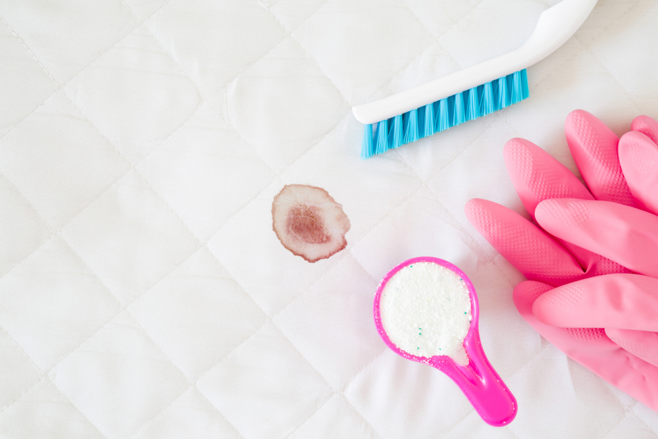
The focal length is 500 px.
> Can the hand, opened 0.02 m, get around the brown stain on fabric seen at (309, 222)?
No.
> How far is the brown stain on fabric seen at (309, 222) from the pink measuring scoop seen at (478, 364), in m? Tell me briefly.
Somewhere around 0.119 m.
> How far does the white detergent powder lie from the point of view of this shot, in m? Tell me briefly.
0.267 m.
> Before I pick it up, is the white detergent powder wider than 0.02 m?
Yes.
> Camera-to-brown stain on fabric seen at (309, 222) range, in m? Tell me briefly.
It's about 0.289 m away.
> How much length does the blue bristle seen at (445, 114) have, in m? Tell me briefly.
Roughly 0.100 m.
